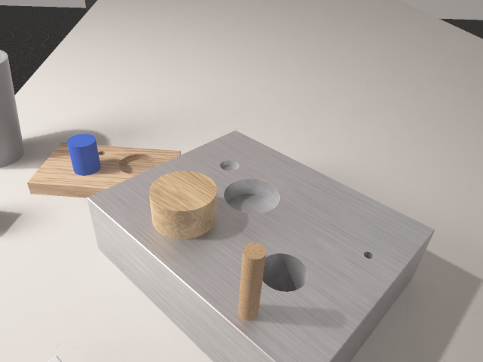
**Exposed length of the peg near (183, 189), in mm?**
~25 mm

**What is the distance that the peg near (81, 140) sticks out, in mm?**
~33 mm

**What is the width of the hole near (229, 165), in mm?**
~17 mm

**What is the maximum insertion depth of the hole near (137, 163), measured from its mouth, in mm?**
~7 mm

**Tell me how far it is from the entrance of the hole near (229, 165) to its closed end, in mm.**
~5 mm

